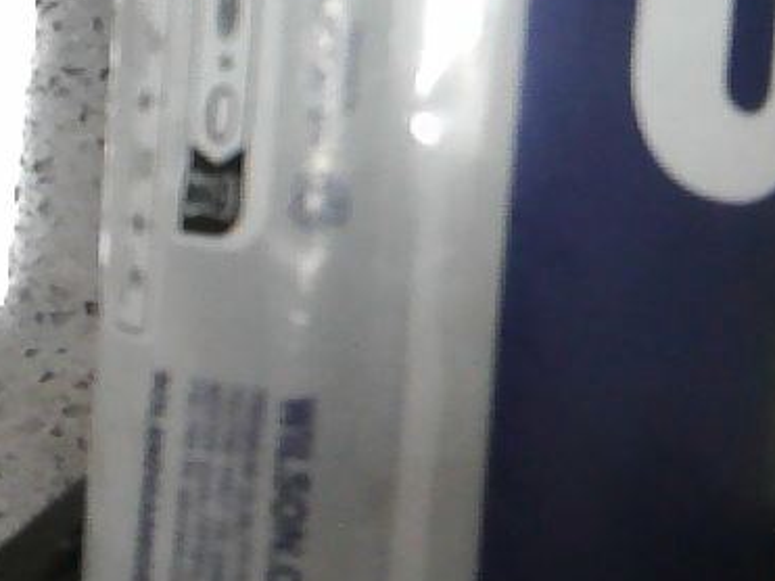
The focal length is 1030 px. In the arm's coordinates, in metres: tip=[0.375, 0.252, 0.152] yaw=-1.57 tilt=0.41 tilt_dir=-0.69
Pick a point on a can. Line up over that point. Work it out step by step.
Can: pixel (471, 141)
Spot straight below the gripper: (441, 525)
Offset right in the picture ≈ -0.010 m, ignoring height (the point only appears right of the landing spot because of the viewpoint)
Offset up in the picture ≈ 0.041 m
Picture right, in the arm's axes = (cos(yaw), sin(yaw)) = (cos(-1.57), sin(-1.57)) = (0.001, -1.000)
Picture up, in the arm's axes = (-sin(yaw), cos(yaw)) = (1.000, 0.001)
Move = offset right × picture right + offset up × picture up = -0.010 × (0.001, -1.000) + 0.041 × (1.000, 0.001) = (0.041, 0.010) m
New position = tip + move = (0.375, 0.252) + (0.041, 0.010) = (0.416, 0.262) m
Distance to move = √(0.041² + 0.010²) = 0.042 m
Lined up already (within 0.02 m)? 0.042 ≥ 0.02, so no
